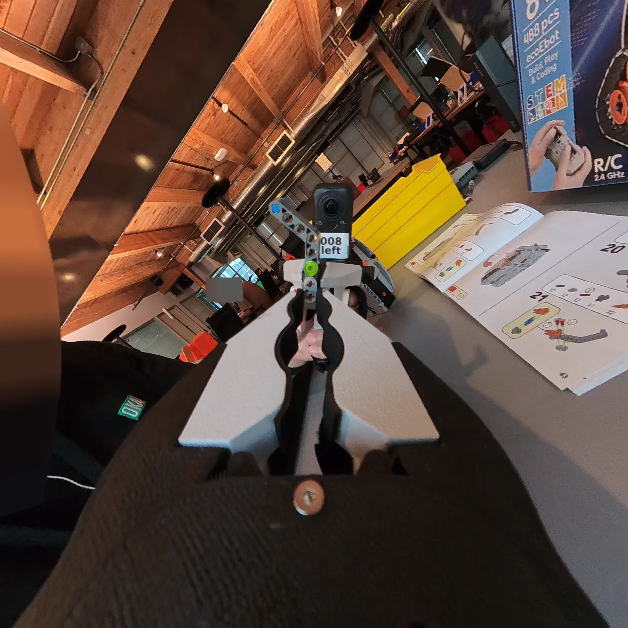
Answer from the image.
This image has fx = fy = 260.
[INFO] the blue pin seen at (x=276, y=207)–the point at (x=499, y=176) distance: 510 mm
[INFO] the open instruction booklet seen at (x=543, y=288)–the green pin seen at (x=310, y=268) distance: 194 mm
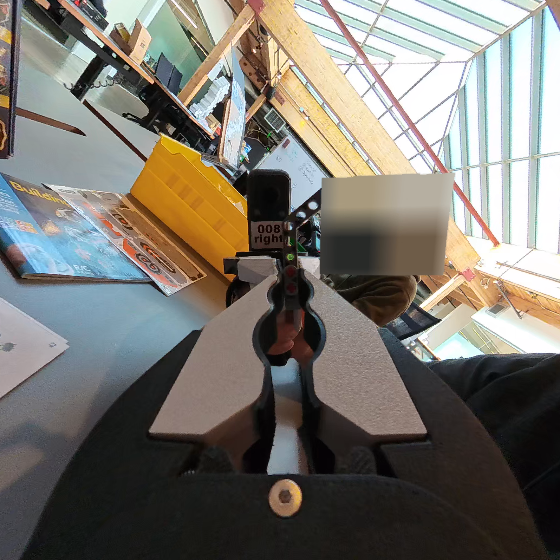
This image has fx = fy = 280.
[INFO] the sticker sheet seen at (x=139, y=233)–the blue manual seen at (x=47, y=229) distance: 127 mm
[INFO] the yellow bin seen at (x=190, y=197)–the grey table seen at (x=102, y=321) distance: 283 mm
